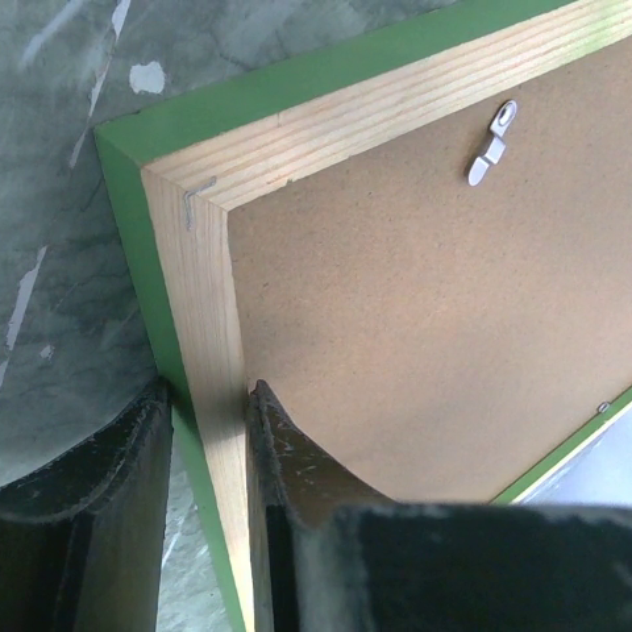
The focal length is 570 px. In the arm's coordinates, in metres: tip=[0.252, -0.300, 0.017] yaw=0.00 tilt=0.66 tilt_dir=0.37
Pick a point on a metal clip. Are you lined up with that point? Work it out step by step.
Metal clip: at (493, 148)
Going straight down, the gripper lands at: (211, 386)
Error right in the picture: about 0.083 m
Error up in the picture: about 0.049 m
Picture right, in the arm's axes = (cos(yaw), sin(yaw)) = (cos(0.00), sin(0.00)) = (1.000, 0.000)
Picture up, in the arm's axes = (-sin(yaw), cos(yaw)) = (0.000, 1.000)
Move = error right * picture right + error up * picture up = 0.083 * (1.000, 0.000) + 0.049 * (0.000, 1.000) = (0.083, 0.049) m
New position = tip + move = (0.252, -0.300) + (0.083, 0.049) = (0.335, -0.251) m
Distance to move = sqrt(0.083^2 + 0.049^2) = 0.096 m
Lined up (within 0.02 m)? 0.096 >= 0.02, so no
